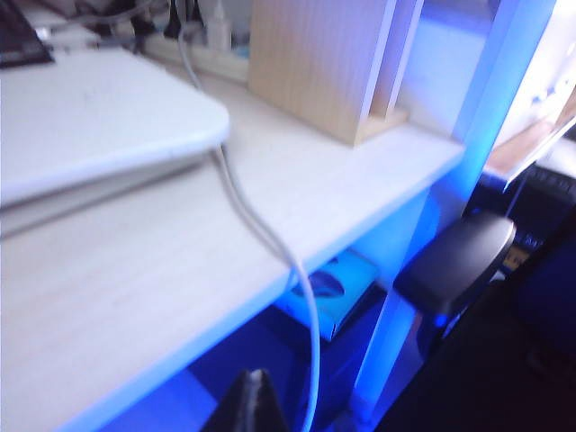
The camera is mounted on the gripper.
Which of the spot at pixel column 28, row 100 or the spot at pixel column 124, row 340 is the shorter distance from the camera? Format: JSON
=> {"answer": "spot at pixel column 124, row 340"}
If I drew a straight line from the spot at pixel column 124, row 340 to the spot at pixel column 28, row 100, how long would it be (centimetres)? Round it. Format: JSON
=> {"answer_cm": 25}
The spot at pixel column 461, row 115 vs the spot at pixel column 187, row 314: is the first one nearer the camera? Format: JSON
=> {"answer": false}
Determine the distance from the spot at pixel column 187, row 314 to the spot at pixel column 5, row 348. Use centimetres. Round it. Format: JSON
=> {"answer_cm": 10}
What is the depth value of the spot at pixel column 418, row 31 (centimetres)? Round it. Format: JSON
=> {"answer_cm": 52}
